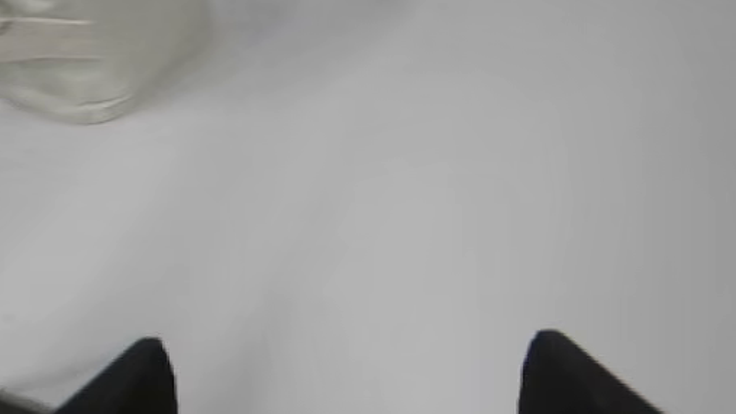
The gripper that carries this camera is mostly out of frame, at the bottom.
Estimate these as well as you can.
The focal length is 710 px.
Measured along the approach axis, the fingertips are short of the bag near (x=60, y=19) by 29 centimeters.
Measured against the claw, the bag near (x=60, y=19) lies left.
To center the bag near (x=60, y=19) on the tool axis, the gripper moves 14 centimeters to the left and 3 centimeters up.
